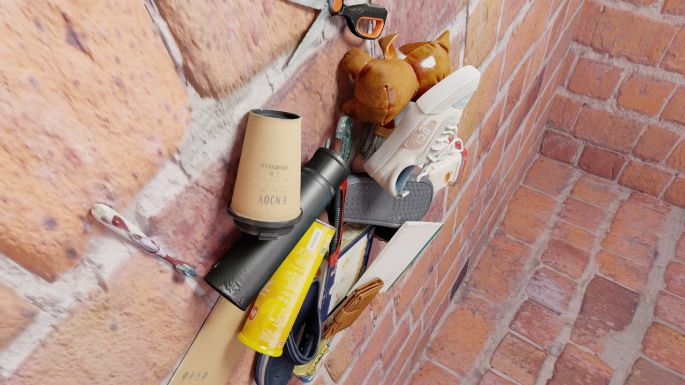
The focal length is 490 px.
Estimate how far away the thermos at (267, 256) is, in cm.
67.9
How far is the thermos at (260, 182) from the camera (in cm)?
58.7
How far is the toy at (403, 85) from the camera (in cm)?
75.6
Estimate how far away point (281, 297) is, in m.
0.717
